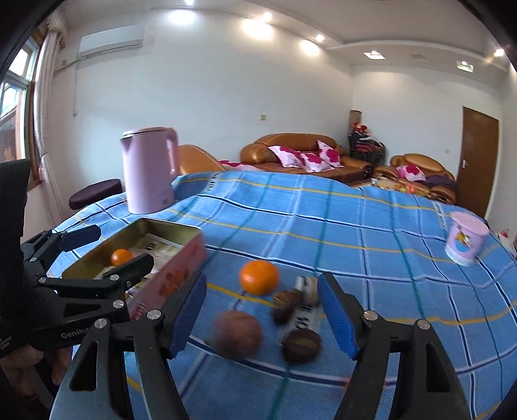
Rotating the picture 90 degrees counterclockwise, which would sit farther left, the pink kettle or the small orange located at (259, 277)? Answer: the pink kettle
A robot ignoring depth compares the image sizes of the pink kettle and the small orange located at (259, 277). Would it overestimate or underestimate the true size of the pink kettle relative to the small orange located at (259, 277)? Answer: underestimate
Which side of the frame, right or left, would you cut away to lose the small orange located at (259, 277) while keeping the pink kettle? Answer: right
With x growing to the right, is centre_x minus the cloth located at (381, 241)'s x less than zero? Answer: yes
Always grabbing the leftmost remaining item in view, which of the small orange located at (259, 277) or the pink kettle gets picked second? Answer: the small orange
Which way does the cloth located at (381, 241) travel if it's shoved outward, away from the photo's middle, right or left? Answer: right
